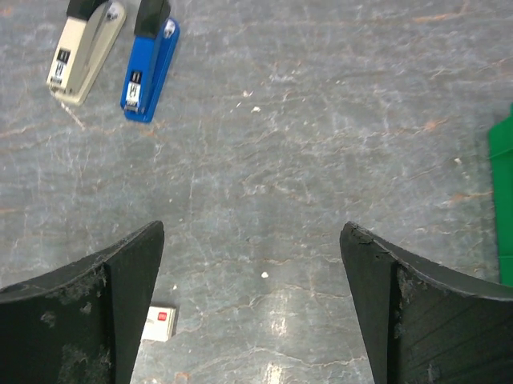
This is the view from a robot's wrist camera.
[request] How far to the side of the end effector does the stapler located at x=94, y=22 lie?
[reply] Left: 18.3 cm
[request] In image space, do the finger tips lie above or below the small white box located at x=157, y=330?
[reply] Above
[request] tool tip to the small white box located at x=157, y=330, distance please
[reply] 22.3 cm
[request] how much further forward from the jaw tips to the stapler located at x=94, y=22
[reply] 31.0 cm
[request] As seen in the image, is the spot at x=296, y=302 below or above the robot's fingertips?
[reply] Below
